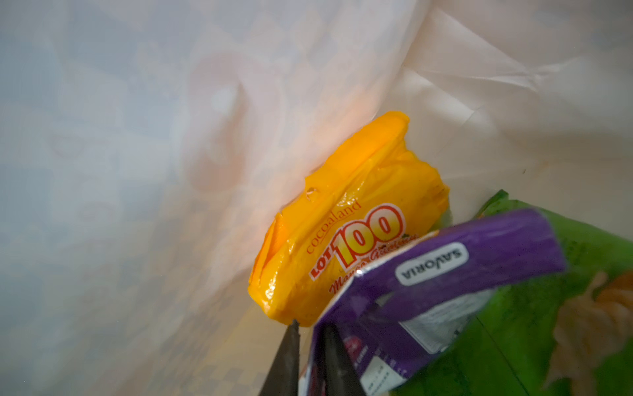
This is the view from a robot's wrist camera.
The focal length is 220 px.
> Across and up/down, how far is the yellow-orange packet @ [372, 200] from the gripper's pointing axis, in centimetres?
Right by 3.8 cm; up by 3.4 cm.
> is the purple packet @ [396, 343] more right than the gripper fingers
Yep.
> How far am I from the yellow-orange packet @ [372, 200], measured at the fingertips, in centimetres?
7.5 cm.
